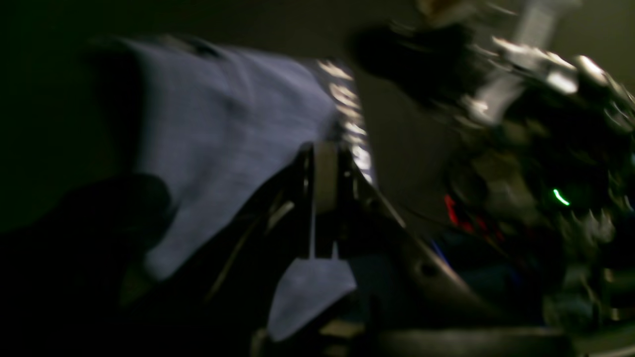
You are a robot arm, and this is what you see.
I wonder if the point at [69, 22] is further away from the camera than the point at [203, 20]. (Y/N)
N
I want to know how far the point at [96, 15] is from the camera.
~0.185 m
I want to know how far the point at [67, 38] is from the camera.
~0.172 m
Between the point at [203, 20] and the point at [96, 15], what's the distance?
~0.074 m
